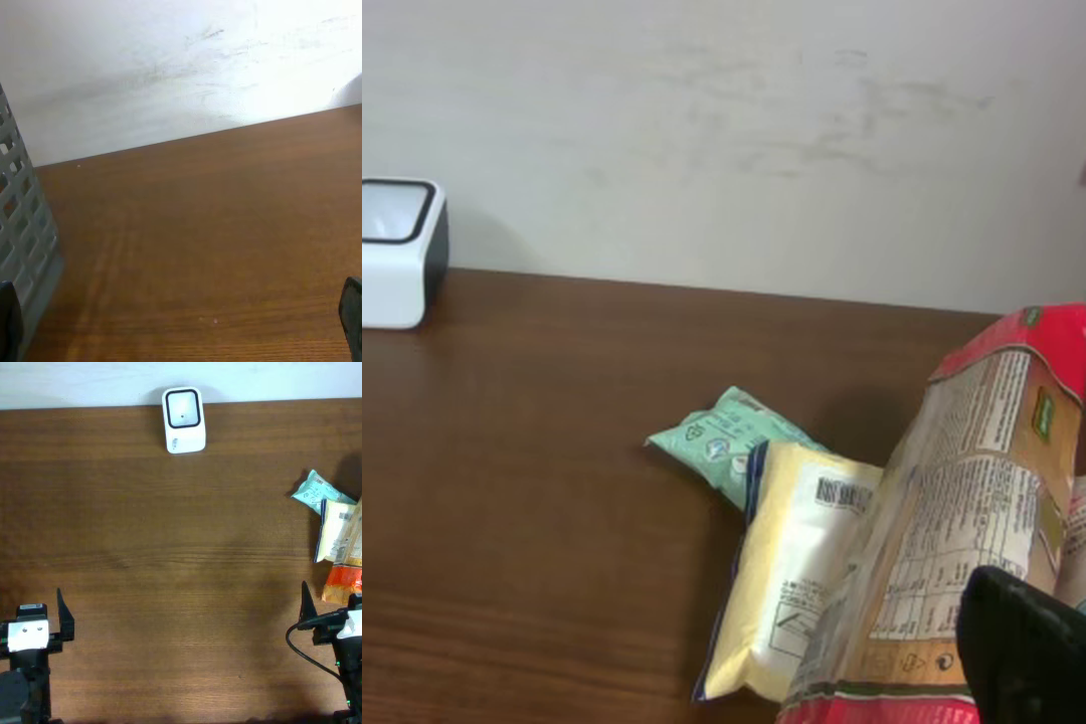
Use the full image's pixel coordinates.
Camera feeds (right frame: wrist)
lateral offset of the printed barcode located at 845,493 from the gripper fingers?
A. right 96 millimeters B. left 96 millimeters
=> A
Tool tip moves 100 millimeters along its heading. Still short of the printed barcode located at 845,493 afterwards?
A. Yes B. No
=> A
